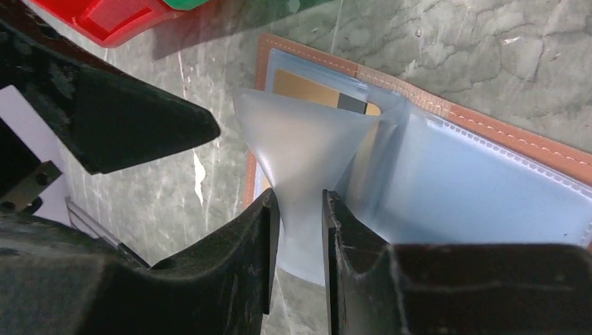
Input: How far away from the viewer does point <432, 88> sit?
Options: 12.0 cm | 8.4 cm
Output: 12.0 cm
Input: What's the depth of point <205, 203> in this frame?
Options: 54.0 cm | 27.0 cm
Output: 27.0 cm
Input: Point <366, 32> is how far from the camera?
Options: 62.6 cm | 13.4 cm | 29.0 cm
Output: 13.4 cm
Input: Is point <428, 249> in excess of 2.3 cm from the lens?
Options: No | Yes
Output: Yes
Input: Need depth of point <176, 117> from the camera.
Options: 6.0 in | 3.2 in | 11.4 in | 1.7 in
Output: 6.0 in
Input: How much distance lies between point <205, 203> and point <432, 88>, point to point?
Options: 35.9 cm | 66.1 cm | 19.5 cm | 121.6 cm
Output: 19.5 cm
